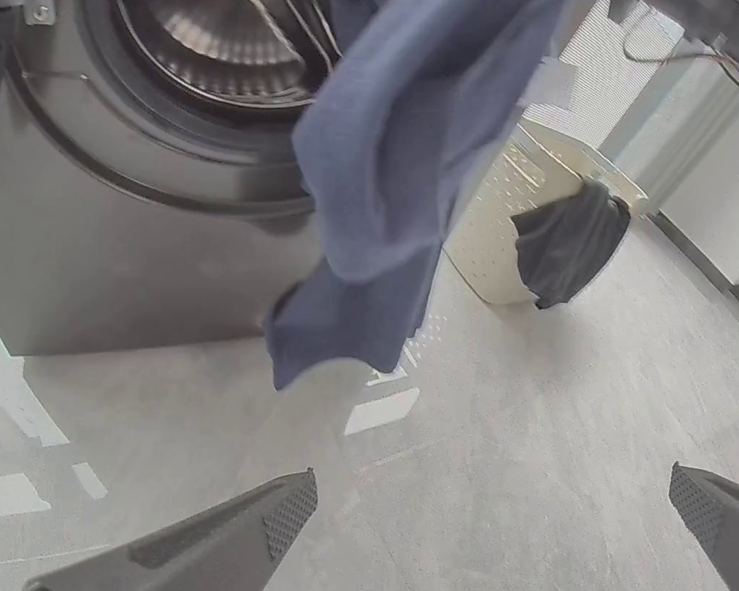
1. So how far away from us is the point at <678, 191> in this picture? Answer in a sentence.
The picture puts the point at <678, 191> at a depth of 1.746 m.
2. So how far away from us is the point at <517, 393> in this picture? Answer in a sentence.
The picture puts the point at <517, 393> at a depth of 0.649 m.
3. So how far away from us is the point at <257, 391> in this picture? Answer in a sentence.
The picture puts the point at <257, 391> at a depth of 0.522 m.
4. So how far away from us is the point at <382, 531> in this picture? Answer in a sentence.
The picture puts the point at <382, 531> at a depth of 0.434 m.
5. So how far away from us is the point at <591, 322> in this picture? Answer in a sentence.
The picture puts the point at <591, 322> at a depth of 0.901 m.
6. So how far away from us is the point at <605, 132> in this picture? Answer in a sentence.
The picture puts the point at <605, 132> at a depth of 1.648 m.
